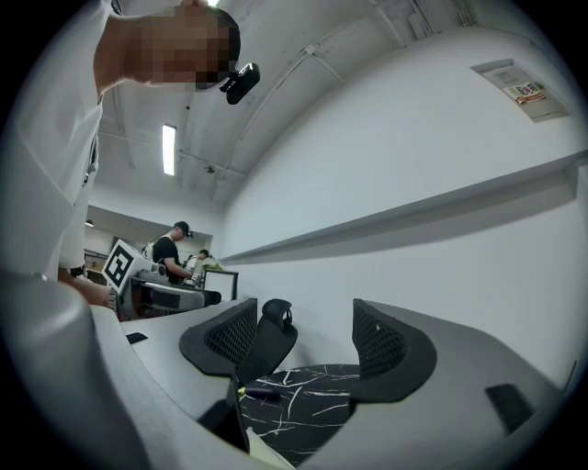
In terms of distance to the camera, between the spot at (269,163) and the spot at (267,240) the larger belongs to the spot at (269,163).
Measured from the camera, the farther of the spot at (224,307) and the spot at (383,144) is the spot at (383,144).
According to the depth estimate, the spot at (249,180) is 2.4 m from the camera.
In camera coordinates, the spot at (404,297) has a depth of 0.5 m.
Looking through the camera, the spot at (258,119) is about 1.5 m away.
